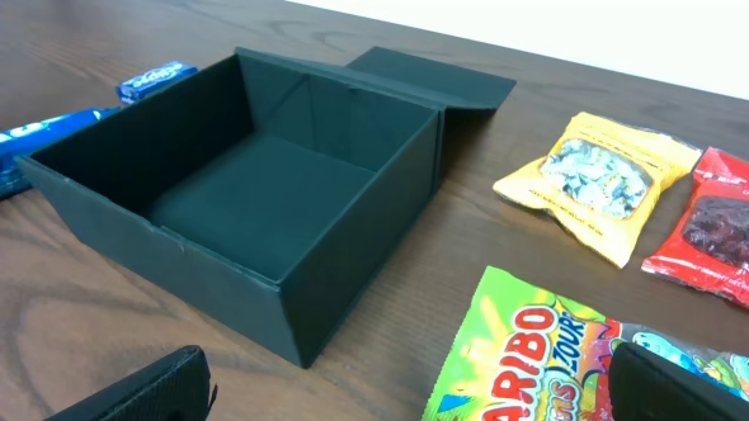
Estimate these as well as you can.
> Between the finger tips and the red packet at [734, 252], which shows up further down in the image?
The finger tips are further down in the image.
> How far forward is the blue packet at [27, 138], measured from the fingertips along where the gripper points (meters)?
Around 0.252 m to go.
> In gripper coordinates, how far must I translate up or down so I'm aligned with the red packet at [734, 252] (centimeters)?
It's 5.8 cm down.
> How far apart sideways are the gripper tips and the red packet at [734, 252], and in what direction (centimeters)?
Should be 22.0 cm to the right.
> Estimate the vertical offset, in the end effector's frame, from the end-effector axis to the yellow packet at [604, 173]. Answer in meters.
It's 0.027 m down in the gripper's frame.
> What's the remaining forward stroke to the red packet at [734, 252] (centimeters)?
About 17.0 cm.
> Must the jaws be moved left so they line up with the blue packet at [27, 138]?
Yep
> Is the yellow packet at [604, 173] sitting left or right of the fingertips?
Right, judging by the image.
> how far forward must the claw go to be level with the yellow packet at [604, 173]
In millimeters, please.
249 mm along the approach axis.
